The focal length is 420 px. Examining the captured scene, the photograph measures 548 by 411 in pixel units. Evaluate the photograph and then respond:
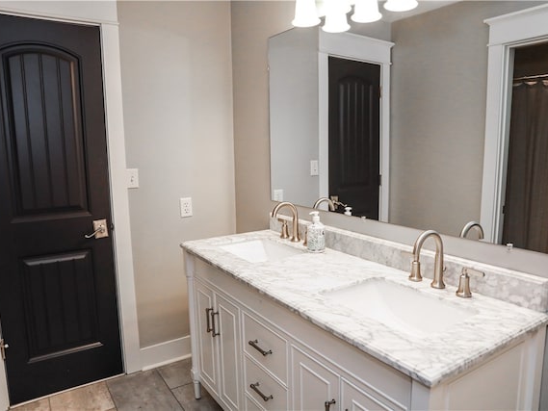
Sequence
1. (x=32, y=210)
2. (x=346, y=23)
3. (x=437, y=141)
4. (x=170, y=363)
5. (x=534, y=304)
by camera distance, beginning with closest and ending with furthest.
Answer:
(x=534, y=304)
(x=437, y=141)
(x=346, y=23)
(x=32, y=210)
(x=170, y=363)

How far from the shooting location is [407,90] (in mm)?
1633

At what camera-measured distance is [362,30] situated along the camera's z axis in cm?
182

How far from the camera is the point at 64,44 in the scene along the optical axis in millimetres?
2229

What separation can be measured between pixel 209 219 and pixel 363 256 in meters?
1.28

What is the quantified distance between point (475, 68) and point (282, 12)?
1242 millimetres

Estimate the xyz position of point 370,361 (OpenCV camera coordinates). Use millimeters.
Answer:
(256, 414, 1108)

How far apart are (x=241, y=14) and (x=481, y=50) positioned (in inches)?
66.3

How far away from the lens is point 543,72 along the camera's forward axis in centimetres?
122

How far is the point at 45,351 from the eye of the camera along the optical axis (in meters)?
2.39

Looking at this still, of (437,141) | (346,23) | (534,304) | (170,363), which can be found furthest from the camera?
(170,363)

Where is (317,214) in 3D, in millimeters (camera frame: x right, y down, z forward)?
(208, 41, 2000)

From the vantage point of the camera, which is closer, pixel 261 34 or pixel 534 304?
pixel 534 304

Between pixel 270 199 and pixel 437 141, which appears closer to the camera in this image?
pixel 437 141

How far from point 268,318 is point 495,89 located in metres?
1.10

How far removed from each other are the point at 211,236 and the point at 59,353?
44.0 inches

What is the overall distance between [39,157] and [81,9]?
32.3 inches

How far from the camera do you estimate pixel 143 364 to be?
2.67 meters

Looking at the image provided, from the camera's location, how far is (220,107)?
109 inches

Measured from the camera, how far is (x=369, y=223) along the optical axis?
6.15 feet

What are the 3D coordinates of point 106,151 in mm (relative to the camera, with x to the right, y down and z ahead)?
(-957, -308, 2401)

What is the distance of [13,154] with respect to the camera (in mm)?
2176

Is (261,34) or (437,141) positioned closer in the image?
(437,141)
